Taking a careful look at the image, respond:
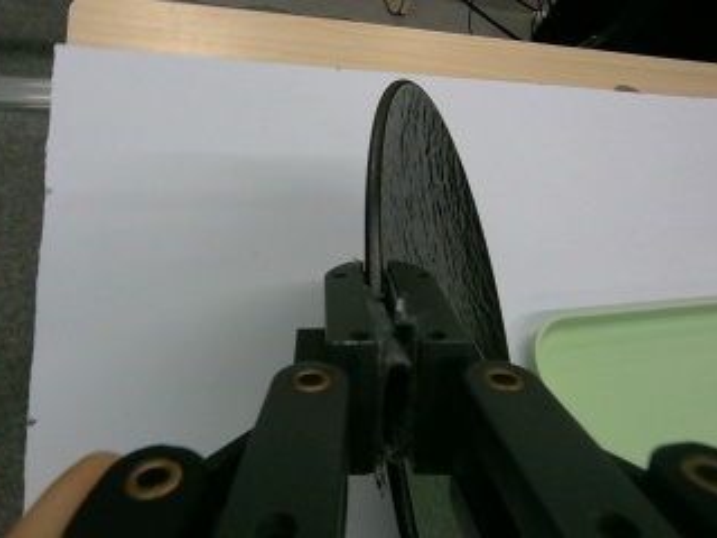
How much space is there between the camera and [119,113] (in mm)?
290

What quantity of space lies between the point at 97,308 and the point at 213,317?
5.5cm

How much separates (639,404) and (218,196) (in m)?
0.276

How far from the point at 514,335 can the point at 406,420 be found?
22.7cm

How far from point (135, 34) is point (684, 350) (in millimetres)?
451

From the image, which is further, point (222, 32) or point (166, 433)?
point (222, 32)

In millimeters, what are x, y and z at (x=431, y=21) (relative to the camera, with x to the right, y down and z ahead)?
(252, -864, 1697)

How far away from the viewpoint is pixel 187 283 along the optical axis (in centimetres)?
24.7

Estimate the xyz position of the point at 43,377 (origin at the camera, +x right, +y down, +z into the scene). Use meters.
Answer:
(-0.139, 0.048, 0.205)

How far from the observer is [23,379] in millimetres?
785

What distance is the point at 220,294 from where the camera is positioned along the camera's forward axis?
0.821ft

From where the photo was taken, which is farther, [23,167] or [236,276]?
[23,167]

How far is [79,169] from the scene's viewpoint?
26.2cm

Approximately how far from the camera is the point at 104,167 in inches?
10.54

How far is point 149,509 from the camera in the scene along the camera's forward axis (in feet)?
0.165

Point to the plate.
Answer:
(429, 220)

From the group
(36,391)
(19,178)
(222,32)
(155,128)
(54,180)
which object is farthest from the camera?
(19,178)

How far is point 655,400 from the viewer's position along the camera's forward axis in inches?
11.71
